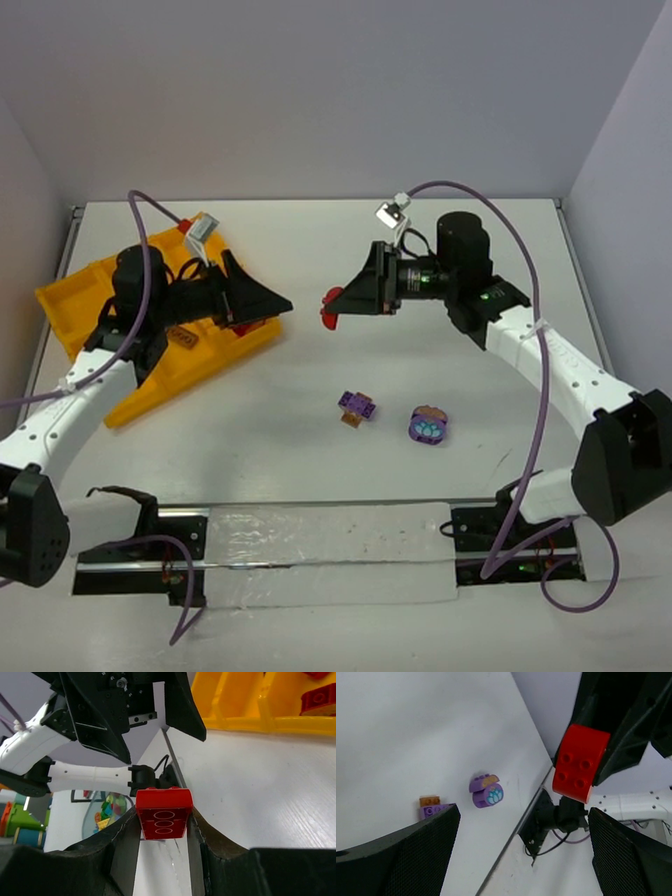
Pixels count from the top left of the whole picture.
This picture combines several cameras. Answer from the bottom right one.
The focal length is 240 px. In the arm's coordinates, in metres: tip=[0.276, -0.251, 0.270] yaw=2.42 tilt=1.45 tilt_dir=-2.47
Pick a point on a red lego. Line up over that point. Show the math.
Red lego: at (581, 763)
Where the gripper would land: (342, 850)
Error right in the image ≈ 0.031 m
Error up in the image ≈ 0.041 m
Image right, in the arm's axes = (cos(yaw), sin(yaw)) = (cos(2.42), sin(2.42)) = (-0.751, 0.661)
Image up, in the arm's axes = (-sin(yaw), cos(yaw)) = (-0.661, -0.751)
Move = error right · image right + error up · image up = 0.031 · (-0.751, 0.661) + 0.041 · (-0.661, -0.751) = (-0.050, -0.010) m
New position = tip + move = (0.276, -0.251) + (-0.050, -0.010) = (0.226, -0.261) m
Distance to move = √((-0.050)² + (-0.010)²) = 0.051 m
Already lined up (within 0.02 m)? 0.051 ≥ 0.02, so no
